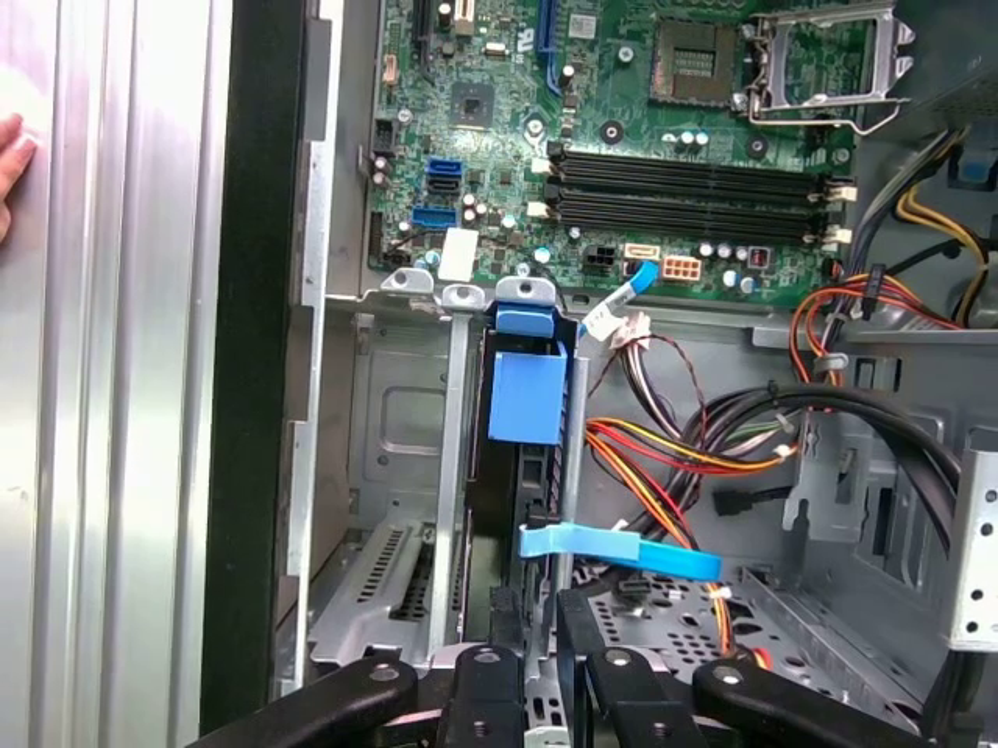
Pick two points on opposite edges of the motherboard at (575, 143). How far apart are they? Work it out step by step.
True size ≈ 24.2 cm
Edges: (372, 134), (852, 157)
Apparent size = √((852 - 372)² + (157 - 134)²) = 481 px
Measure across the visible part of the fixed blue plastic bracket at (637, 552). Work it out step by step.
True size ≈ 6.1 cm
Edges: (521, 537), (721, 564)
Apparent size = √((721 - 521)² + (564 - 537)²) = 202 px
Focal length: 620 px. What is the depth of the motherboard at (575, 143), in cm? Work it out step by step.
Distance from the camera = focal length · true size / apparent size = 620 · 24.2 / 481 = 31.2 cm
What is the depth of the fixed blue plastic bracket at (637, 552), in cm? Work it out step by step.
Distance from the camera = focal length · true size / apparent size = 620 · 6.1 / 202 = 18.7 cm
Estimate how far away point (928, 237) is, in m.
0.326
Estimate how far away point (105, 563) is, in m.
0.345
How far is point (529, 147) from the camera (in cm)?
31.2
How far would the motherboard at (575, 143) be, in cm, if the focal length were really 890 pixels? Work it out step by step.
Distance from the camera = focal length · true size / apparent size = 890 · 24.2 / 481 = 44.8 cm
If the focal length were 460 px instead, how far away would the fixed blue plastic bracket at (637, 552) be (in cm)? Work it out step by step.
Distance from the camera = focal length · true size / apparent size = 460 · 6.1 / 202 = 13.9 cm
